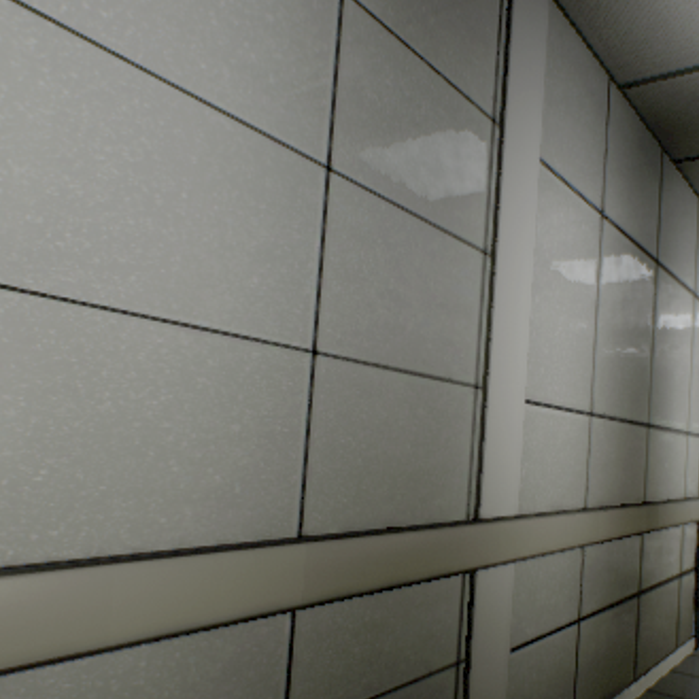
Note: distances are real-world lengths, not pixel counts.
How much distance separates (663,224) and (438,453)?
2776 mm

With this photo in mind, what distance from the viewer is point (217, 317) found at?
1.58m

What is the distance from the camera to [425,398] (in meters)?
2.16

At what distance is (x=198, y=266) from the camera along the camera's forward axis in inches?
61.0

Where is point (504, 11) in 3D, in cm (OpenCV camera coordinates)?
(59, -124, 260)

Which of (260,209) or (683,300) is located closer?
(260,209)

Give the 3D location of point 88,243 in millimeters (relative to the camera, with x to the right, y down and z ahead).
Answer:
(-476, -189, 1373)

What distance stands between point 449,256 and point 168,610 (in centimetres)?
141

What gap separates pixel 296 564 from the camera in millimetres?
1662

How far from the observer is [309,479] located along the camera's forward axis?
5.80 ft

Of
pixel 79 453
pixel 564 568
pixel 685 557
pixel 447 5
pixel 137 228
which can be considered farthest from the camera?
pixel 685 557

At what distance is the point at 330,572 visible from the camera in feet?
5.73

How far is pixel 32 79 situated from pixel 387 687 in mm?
1753

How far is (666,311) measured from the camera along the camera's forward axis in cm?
415

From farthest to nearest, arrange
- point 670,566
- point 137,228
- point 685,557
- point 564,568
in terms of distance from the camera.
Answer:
point 685,557, point 670,566, point 564,568, point 137,228

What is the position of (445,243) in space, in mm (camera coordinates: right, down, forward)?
(329, -342, 2265)

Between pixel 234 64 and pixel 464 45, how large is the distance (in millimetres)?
1055

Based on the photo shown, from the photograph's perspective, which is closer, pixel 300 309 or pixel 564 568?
pixel 300 309

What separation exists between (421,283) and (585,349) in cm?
136

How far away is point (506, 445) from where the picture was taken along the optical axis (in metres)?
2.50

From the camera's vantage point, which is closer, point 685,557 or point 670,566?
point 670,566

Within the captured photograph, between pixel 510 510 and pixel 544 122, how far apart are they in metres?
1.62

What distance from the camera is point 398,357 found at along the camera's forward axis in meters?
2.06
